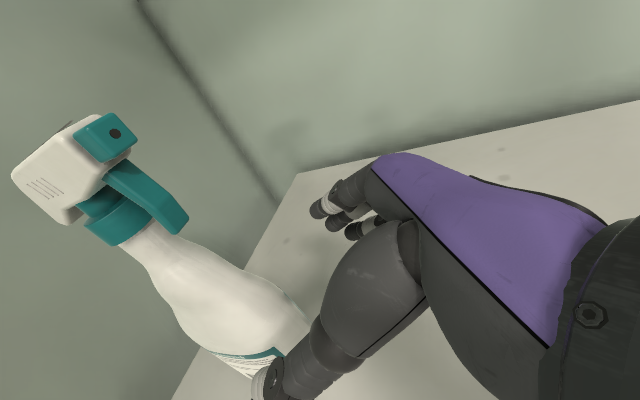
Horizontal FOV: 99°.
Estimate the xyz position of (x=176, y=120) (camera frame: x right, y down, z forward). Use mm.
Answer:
(-270, -149, 514)

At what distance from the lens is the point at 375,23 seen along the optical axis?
400 millimetres

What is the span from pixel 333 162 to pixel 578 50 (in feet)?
1.334

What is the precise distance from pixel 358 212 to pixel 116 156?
0.455ft

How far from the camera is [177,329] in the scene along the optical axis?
0.464 m

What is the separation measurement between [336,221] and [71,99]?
0.427 meters

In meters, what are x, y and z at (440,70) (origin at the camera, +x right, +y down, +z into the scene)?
(0.184, -0.198, 0.418)

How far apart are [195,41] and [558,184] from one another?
0.596 meters

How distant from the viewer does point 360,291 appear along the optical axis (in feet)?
0.271

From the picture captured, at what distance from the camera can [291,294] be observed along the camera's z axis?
0.353 metres

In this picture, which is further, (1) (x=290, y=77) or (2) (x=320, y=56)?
(1) (x=290, y=77)

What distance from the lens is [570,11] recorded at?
33.4 centimetres

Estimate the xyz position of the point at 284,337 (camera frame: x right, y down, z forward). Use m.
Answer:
(-0.027, 0.106, 0.211)

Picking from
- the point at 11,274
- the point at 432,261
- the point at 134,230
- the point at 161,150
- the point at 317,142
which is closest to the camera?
the point at 432,261

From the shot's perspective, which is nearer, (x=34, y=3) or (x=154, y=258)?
(x=154, y=258)

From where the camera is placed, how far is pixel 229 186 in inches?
23.81

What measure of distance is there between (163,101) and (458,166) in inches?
20.18

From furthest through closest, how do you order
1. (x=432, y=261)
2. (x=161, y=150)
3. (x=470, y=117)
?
(x=161, y=150) → (x=470, y=117) → (x=432, y=261)

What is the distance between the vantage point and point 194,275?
7.30 inches

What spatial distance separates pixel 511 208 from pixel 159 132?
54.6 centimetres

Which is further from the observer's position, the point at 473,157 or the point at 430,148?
the point at 430,148

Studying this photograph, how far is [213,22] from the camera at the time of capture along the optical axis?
466mm

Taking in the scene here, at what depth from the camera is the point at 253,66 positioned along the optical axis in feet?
1.637
